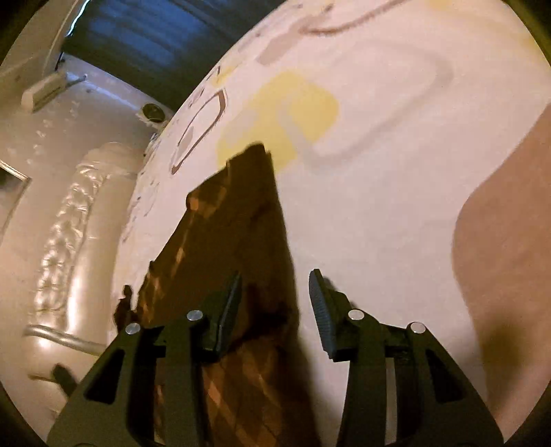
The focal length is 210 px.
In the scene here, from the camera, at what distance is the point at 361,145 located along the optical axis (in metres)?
0.140

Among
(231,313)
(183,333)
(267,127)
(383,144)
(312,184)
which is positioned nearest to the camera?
(183,333)

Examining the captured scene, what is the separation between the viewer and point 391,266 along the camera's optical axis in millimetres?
101

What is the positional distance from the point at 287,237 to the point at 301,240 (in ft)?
0.047

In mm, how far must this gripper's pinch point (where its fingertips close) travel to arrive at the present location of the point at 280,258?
27

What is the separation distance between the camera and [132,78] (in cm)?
175.9

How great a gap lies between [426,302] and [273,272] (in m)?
0.104

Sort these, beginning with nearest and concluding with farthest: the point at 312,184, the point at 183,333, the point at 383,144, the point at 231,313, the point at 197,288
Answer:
the point at 183,333, the point at 231,313, the point at 383,144, the point at 312,184, the point at 197,288

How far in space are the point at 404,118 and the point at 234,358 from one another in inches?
8.76

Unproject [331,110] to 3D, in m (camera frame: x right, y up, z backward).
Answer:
(0.051, 0.105, -0.174)

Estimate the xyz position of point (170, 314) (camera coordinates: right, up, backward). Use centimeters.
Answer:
(-14.1, -12.0, -23.6)

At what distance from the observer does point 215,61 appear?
194.4cm

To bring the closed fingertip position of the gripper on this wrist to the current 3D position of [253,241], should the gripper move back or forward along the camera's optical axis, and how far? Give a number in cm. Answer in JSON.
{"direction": "forward", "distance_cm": 4.4}

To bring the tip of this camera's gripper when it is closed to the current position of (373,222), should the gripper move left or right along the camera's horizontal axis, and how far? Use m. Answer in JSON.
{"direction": "right", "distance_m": 0.056}

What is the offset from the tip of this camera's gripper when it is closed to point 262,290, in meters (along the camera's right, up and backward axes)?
(-0.012, -0.013, -0.020)

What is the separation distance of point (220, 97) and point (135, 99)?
2.675m

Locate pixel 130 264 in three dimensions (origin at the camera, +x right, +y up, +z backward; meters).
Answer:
(-0.506, -0.141, -0.593)

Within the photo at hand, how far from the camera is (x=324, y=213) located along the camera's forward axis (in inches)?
5.67

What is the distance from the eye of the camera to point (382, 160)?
125 millimetres

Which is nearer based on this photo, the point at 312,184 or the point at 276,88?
the point at 312,184

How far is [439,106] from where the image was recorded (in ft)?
0.328

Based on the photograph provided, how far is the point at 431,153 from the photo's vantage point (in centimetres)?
10.1

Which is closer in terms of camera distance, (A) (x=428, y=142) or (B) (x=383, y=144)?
(A) (x=428, y=142)

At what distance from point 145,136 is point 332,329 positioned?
244.0cm

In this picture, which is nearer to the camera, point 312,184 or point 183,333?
point 183,333

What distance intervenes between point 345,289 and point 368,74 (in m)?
0.195

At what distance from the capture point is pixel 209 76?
0.905 metres
